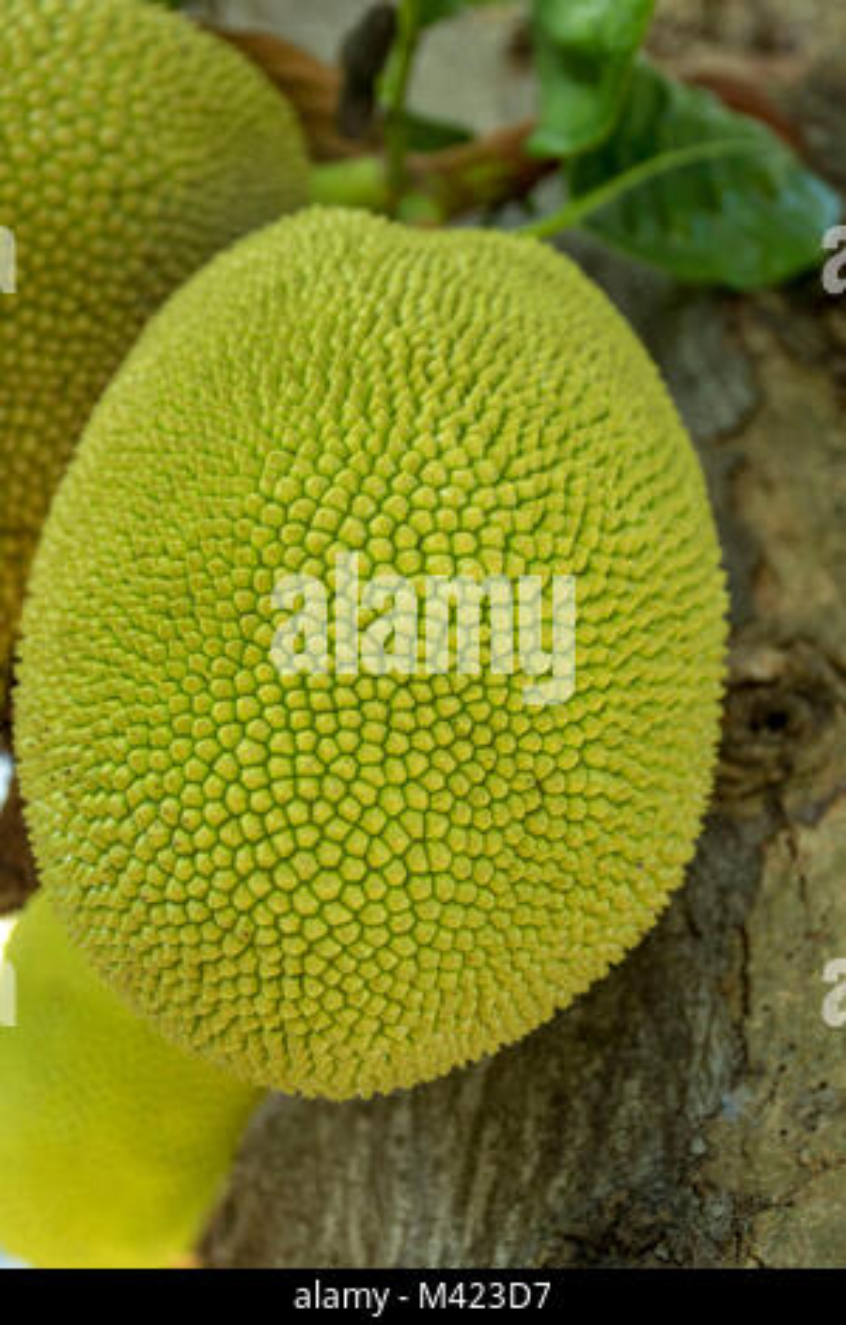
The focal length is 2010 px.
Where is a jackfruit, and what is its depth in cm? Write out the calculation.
Position in the image: (331, 768)
Edges: (305, 1089), (432, 235)
Size in pixels = √((432 − 305)² + (1089 − 235)²) = 863 px
Actual size ≈ 29.6 cm
Depth = focal length × actual size / size in pixels = 2010 × 29.6 / 863 = 68.9 cm
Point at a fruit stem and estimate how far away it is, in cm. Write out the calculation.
Position in the image: (630, 184)
Edges: (520, 232), (754, 145)
Size in pixels = √((754 − 520)² + (232 − 145)²) = 250 px
Actual size ≈ 10.8 cm
Depth = focal length × actual size / size in pixels = 2010 × 10.8 / 250 = 86.8 cm
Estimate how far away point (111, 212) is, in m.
0.820
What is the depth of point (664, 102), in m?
0.916
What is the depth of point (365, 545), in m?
0.671
